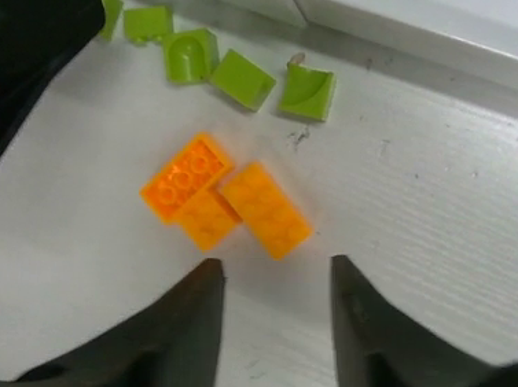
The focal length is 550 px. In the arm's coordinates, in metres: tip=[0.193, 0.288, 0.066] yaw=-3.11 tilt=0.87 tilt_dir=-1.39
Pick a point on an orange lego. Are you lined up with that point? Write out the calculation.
Orange lego: at (252, 191)
Where the gripper would land if lowered vertically: (303, 250)
Gap right in the image: about -0.016 m
Gap up in the image: about 0.021 m
Image right, in the arm's axes = (cos(yaw), sin(yaw)) = (cos(-3.11), sin(-3.11)) = (-1.000, -0.032)
Image up, in the arm's axes = (-sin(yaw), cos(yaw)) = (0.032, -1.000)
Move = gap right * image right + gap up * image up = -0.016 * (-1.000, -0.032) + 0.021 * (0.032, -1.000) = (0.017, -0.020) m
Goal = tip + move = (0.193, 0.288) + (0.017, -0.020) = (0.210, 0.268) m
Distance to move = sqrt(0.017^2 + (-0.020)^2) = 0.026 m
Lined up (within 0.02 m)? 0.026 >= 0.02, so no
